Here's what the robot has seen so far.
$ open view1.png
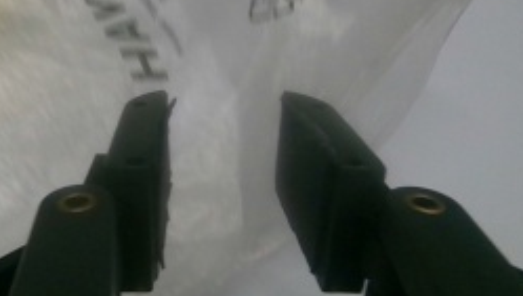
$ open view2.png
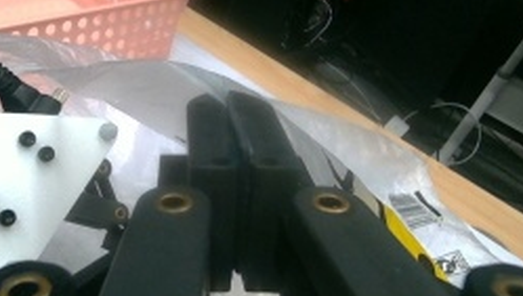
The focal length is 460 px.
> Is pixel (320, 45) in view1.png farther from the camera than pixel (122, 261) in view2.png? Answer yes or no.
Yes.
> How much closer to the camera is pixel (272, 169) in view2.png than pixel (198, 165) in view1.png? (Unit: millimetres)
88 millimeters.
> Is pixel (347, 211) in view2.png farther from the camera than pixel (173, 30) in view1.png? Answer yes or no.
No.
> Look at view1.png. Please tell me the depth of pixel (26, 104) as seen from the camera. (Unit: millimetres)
Around 159 millimeters.
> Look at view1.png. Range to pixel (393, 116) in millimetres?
Around 204 millimeters.
